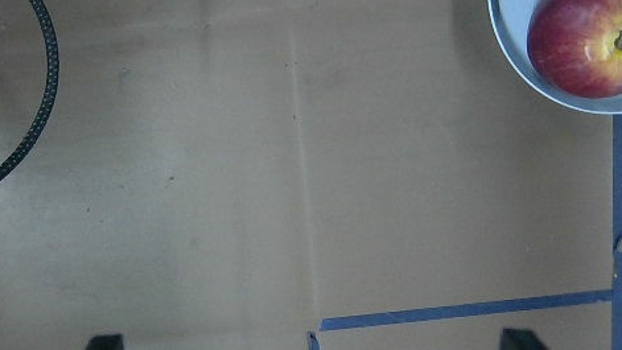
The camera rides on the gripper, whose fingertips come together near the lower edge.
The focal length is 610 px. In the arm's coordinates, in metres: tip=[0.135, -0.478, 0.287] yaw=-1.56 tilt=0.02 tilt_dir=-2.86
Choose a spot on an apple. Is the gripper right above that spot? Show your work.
Apple: pixel (598, 36)
Going straight down, the gripper lands at: (280, 158)
Offset right in the image ≈ 0.189 m
Offset up in the image ≈ 0.082 m
Image right, in the arm's axes = (cos(yaw), sin(yaw)) = (cos(-1.56), sin(-1.56)) = (0.011, -1.000)
Image up, in the arm's axes = (-sin(yaw), cos(yaw)) = (1.000, 0.011)
Move = offset right × image right + offset up × image up = 0.189 × (0.011, -1.000) + 0.082 × (1.000, 0.011) = (0.084, -0.188) m
Goal = tip + move = (0.135, -0.478) + (0.084, -0.188) = (0.219, -0.666) m
Distance to move = √(0.084² + (-0.188)²) = 0.206 m
Lined up (within 0.02 m)? 0.206 ≥ 0.02, so no
